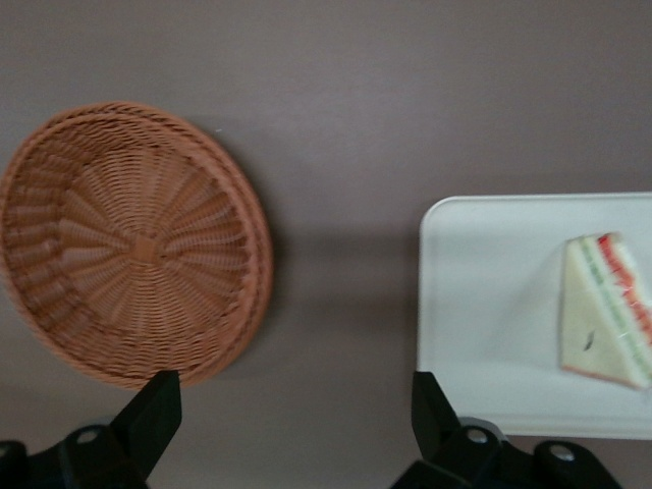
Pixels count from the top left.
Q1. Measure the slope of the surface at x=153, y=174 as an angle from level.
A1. 2 degrees

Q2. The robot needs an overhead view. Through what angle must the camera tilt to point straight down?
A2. 13 degrees

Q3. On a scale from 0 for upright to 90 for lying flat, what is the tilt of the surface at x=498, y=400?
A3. 88 degrees

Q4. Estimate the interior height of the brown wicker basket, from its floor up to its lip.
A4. 4.7cm

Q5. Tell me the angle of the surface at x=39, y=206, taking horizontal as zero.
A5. 59 degrees

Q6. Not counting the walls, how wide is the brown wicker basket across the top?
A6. 26.9cm

